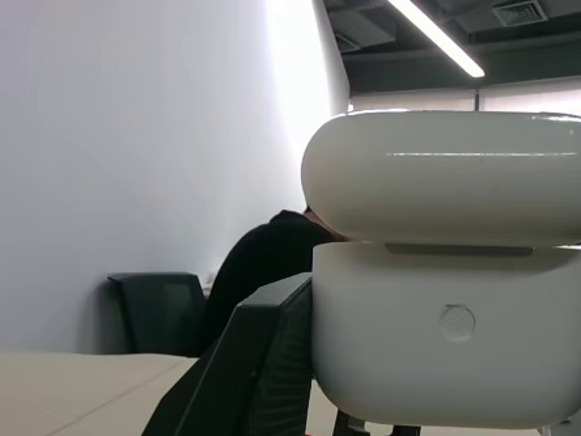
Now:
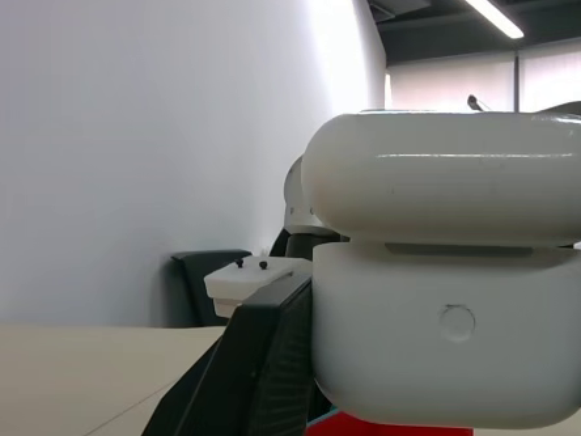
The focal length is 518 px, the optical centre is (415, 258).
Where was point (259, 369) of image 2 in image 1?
on the gripper
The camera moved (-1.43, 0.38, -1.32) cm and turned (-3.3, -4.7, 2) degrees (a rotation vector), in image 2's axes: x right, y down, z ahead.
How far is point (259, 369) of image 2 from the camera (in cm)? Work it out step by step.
In image 1: it moves with the camera, so can't triangulate
Depth: about 6.6 cm
